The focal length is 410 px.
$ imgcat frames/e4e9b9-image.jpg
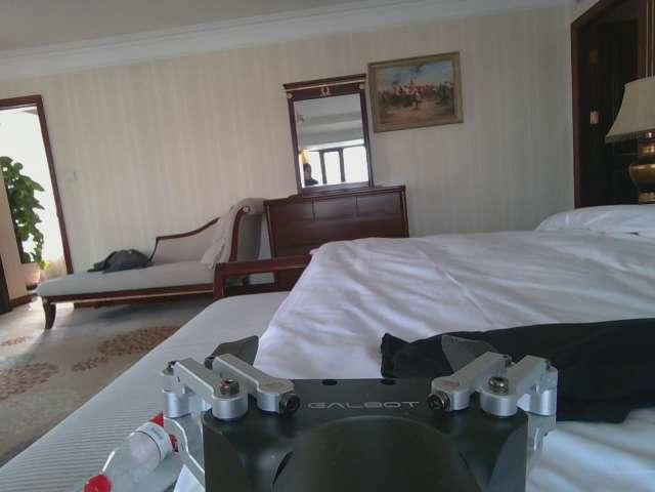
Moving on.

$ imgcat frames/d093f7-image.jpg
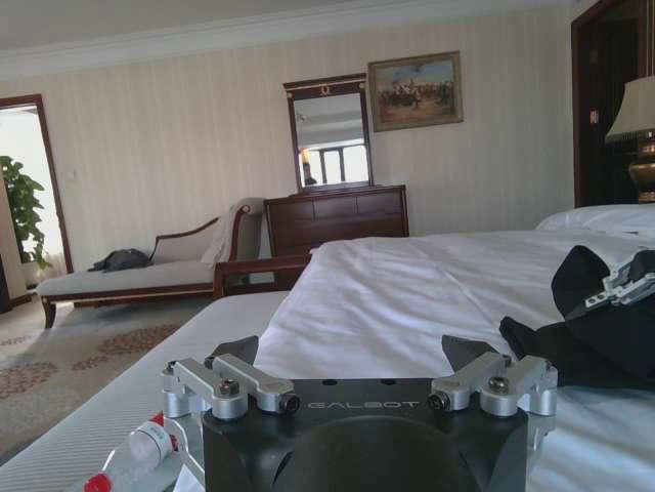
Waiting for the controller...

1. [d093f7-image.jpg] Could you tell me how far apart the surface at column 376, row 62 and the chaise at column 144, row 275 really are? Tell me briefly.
roughly 2.71m
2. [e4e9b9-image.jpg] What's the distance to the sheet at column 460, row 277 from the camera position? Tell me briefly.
Roughly 0.92m from the viewpoint.
